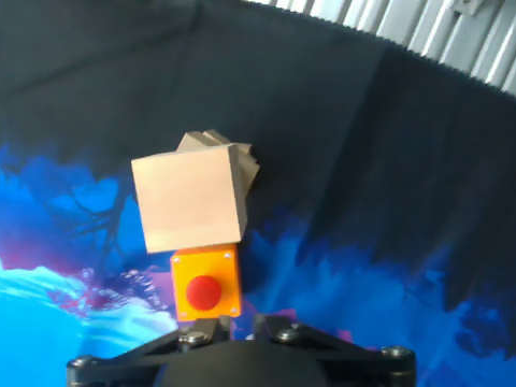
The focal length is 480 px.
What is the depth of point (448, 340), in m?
0.611
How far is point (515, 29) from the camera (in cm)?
55.1
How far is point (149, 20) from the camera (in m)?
0.569
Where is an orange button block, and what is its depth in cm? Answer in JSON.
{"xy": [208, 291], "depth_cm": 53.0}
